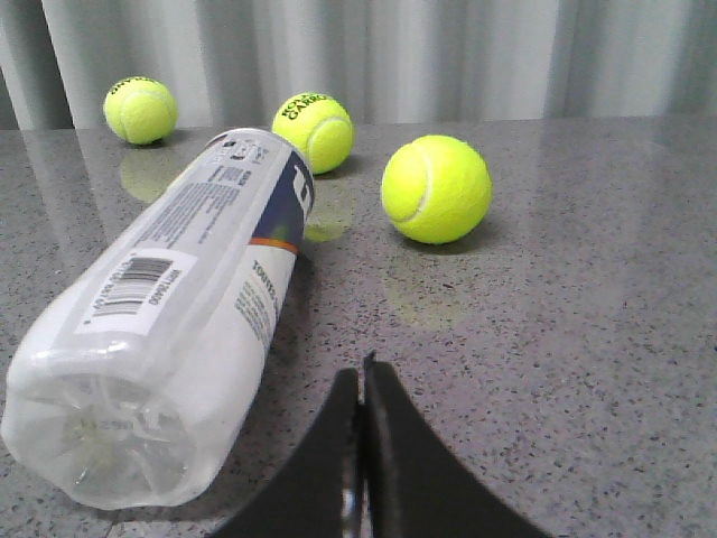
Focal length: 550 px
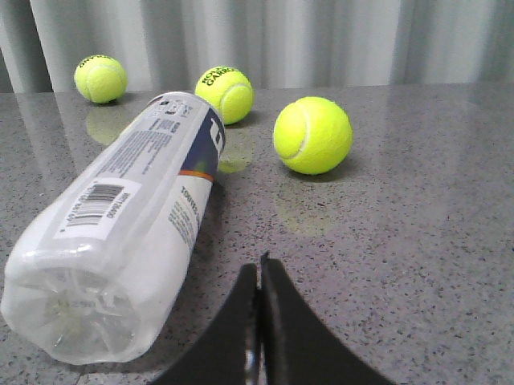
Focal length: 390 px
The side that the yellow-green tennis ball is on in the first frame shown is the left.
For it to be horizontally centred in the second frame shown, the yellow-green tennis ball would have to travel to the right.
